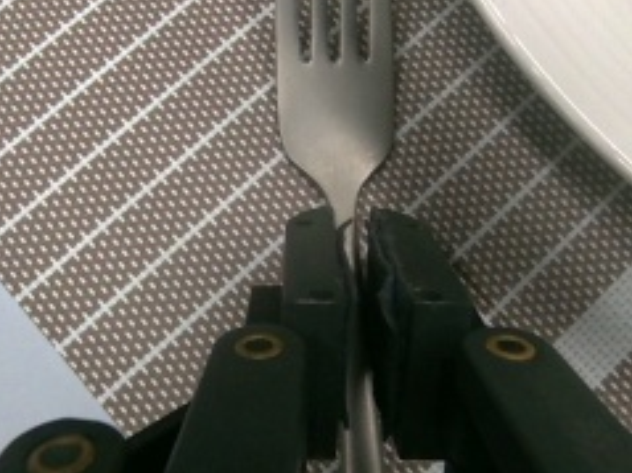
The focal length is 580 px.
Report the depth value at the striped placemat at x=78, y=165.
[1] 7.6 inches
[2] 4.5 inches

2

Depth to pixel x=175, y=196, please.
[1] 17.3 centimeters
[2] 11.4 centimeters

2

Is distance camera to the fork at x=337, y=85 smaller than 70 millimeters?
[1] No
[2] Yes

1

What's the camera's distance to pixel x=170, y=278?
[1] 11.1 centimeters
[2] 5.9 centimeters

1

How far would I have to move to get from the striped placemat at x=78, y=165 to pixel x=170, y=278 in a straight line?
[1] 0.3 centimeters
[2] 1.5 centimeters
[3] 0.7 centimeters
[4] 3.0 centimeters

4

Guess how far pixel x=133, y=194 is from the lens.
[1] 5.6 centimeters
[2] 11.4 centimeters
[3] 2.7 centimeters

2

